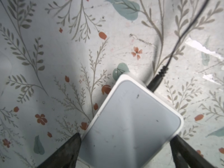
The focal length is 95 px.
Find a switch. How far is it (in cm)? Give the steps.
Position in the image: (130, 116)
Edge pixels: (97, 112), (159, 151)
Size in the image = sqrt((159 - 97)^2 + (151 - 112)^2) = 73 px
Actual size: about 6.9 cm
Distance from the camera = focal length * actual size / size in the image = 95 * 6.9 / 73 = 9.0 cm
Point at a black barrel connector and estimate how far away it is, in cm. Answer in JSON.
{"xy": [155, 83], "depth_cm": 9.7}
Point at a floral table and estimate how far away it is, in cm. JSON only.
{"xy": [41, 43], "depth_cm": 10.3}
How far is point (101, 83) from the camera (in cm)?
10.6
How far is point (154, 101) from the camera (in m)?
0.079
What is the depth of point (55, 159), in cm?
6.3
